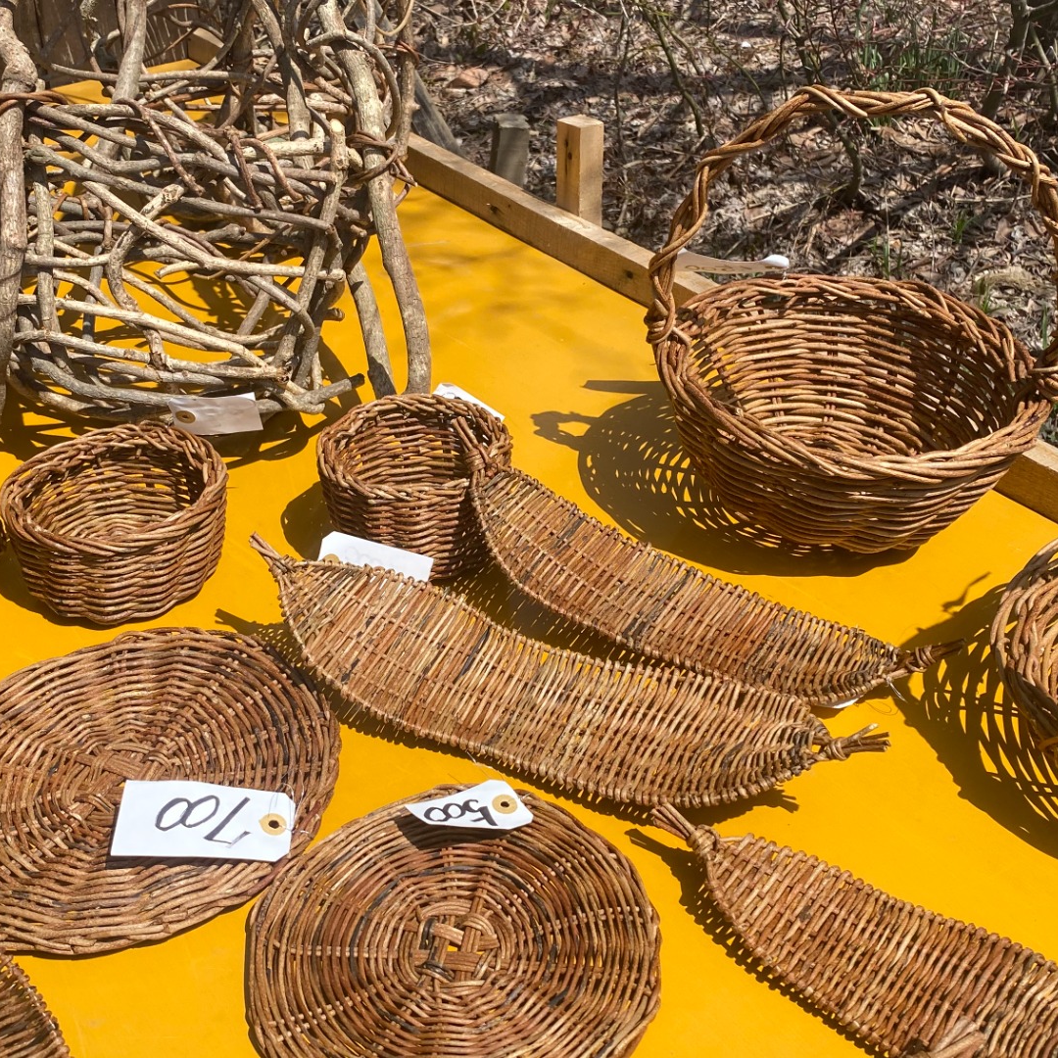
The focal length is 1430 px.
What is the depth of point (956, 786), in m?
0.741
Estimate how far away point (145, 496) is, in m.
0.876
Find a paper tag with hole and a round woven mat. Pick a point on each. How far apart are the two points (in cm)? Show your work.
Paper tag with hole: at (202, 821), depth ≈ 68.3 cm
Round woven mat: at (74, 769), depth ≈ 72.5 cm
Difference in the image plane ≈ 7.5 cm
Depth difference = 72.5 - 68.3 = 4.2 cm
Straight-line distance = sqrt(difference in the image plane^2 + depth difference^2) = sqrt(7.5^2 + 4.2^2) = 8.6 cm
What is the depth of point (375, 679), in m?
0.754
